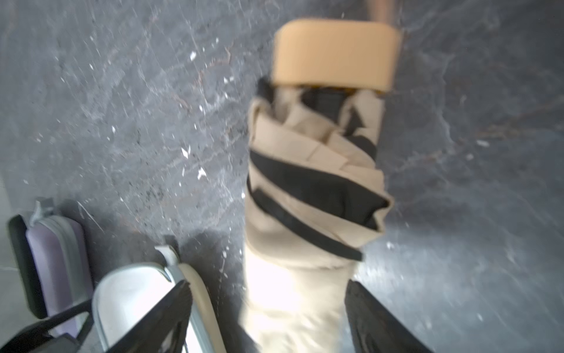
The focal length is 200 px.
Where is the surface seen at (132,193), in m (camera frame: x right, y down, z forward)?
(-0.160, 0.018, 0.227)

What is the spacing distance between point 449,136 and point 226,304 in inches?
8.39

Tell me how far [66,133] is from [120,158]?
0.397 ft

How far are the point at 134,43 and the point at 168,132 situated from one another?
0.08 m

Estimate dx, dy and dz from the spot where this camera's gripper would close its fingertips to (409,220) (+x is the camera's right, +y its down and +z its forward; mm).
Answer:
(80, -27, 21)

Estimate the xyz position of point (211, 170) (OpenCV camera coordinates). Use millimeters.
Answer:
(-53, -5, 172)

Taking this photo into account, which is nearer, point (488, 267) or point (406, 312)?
point (488, 267)

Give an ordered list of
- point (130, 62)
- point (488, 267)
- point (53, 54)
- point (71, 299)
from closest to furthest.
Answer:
point (488, 267) < point (130, 62) < point (53, 54) < point (71, 299)

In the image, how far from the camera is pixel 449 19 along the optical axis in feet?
0.31

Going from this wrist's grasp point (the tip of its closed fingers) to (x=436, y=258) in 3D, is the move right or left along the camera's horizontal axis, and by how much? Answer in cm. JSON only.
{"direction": "right", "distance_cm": 9.4}

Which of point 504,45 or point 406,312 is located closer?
point 504,45

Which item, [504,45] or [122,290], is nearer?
[504,45]

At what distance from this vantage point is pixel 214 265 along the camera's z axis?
0.627 feet

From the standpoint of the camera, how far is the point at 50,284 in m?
0.27

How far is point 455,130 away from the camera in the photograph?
10.0 centimetres

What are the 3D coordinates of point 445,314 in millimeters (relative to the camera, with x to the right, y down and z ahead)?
(103, 75, 116)

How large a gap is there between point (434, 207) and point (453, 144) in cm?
3.3

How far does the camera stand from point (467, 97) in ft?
0.32

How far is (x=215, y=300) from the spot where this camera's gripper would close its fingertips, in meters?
0.14

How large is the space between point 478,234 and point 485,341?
59 millimetres

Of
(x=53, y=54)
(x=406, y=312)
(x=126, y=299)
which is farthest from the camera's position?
(x=53, y=54)

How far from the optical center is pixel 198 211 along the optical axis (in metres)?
0.19

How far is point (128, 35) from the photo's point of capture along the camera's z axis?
185mm

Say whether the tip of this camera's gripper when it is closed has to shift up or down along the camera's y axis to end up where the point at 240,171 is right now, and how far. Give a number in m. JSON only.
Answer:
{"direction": "up", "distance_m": 0.055}

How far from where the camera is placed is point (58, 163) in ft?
0.96

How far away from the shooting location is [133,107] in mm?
200

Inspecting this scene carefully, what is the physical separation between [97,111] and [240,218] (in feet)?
0.69
